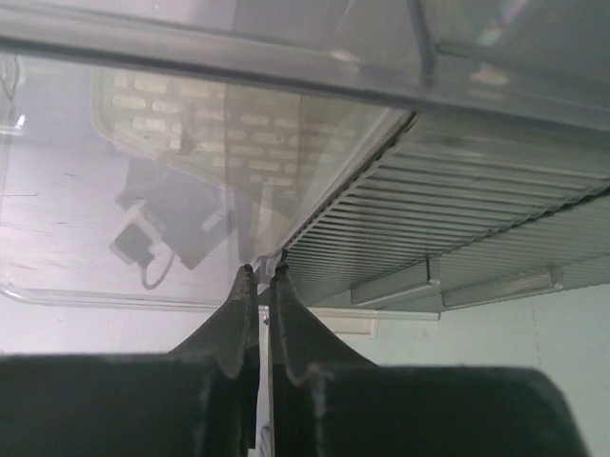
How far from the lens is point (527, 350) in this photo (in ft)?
0.779

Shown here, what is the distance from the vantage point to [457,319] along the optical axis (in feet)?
0.973

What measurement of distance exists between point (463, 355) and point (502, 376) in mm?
279

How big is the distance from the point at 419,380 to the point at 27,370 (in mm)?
31

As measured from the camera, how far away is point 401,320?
369 millimetres

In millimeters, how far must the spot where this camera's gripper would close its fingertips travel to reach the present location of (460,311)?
194

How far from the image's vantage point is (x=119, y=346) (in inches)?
32.78

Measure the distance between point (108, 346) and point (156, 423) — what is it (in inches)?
36.28

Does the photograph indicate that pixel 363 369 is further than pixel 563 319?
No

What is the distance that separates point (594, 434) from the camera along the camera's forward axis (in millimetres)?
198

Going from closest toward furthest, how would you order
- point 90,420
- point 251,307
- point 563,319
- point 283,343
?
point 90,420, point 283,343, point 251,307, point 563,319

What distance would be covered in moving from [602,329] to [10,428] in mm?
233

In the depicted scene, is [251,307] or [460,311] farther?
[460,311]

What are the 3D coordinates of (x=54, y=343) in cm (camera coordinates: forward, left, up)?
(79.8, 51.4, -23.6)

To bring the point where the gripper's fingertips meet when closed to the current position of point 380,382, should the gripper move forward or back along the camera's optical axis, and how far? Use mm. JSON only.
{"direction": "back", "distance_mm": 116}

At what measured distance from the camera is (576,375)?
208 mm

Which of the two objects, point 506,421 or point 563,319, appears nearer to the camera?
point 506,421

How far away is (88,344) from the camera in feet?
2.668

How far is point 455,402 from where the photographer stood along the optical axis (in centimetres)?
3.2

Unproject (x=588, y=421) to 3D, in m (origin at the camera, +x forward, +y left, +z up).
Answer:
(0.201, -0.131, -0.090)

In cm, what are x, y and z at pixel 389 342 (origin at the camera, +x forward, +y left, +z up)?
(38.9, -7.7, -10.6)

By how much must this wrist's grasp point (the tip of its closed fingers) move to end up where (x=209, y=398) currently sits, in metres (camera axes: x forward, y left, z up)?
(-0.116, -0.007, 0.003)

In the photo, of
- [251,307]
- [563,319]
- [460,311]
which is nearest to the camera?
[251,307]

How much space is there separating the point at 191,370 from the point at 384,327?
38.7 cm

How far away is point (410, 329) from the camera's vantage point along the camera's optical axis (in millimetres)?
355
